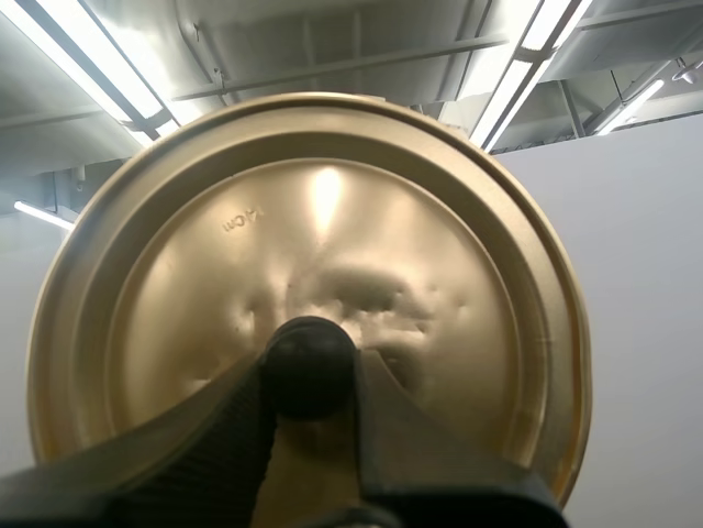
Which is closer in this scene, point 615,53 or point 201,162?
point 201,162

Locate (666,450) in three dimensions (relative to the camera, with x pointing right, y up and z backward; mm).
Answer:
(254, -155, -350)

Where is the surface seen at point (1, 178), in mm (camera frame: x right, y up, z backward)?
(-2237, 526, -2647)

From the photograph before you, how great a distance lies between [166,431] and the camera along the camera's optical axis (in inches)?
2.97

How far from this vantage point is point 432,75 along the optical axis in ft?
7.788

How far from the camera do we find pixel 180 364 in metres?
0.145

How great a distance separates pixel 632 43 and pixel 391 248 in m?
3.014

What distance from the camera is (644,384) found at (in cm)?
36.1

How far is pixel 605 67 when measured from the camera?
2.627 m

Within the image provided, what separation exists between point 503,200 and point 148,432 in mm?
127

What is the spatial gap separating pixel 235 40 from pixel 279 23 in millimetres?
211

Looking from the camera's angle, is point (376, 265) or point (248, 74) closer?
point (376, 265)

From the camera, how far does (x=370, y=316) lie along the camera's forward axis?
149 mm

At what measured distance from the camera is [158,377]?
14.4 cm

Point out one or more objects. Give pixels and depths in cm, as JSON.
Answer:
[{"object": "lid", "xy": [330, 209], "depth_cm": 15.4}]

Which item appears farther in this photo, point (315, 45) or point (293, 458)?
point (315, 45)

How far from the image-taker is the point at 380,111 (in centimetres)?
15.2

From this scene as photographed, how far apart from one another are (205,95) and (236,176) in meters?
2.295
